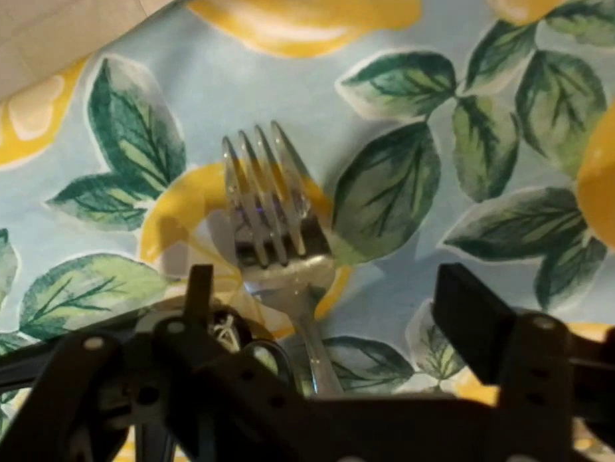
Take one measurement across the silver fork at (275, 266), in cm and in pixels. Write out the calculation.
Real size ~ 3.0 cm
Edge pixels: (243, 278), (329, 248)
Apparent size = sqrt((329 - 243)**2 + (278 - 248)**2) = 91 px
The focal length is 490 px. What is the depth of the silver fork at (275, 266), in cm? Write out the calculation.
Distance = focal length * real size / apparent size = 490 * 3.0 / 91 = 16.2 cm
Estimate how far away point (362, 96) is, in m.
0.150
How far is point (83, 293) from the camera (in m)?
0.180
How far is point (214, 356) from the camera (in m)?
0.100
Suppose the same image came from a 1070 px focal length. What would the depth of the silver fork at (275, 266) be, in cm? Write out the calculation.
Distance = focal length * real size / apparent size = 1070 * 3.0 / 91 = 35.3 cm
